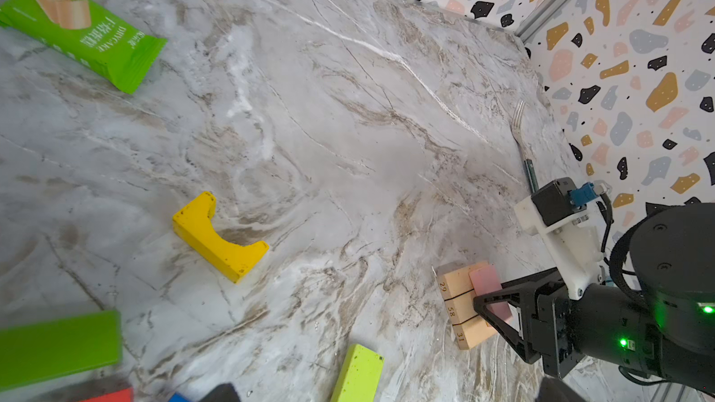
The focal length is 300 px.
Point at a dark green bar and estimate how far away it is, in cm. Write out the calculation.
Pixel: (53, 343)
Opposite edges: (35, 324), (47, 379)
Size in pixels = sqrt((47 - 35)^2 + (379 - 324)^2) = 56 px
Real size ≈ 2.8 cm
Distance = focal length * real size / size in pixels = 300 * 2.8 / 56 = 15.0 cm
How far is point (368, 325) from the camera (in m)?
0.280
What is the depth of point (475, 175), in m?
0.438
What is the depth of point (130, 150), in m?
0.225
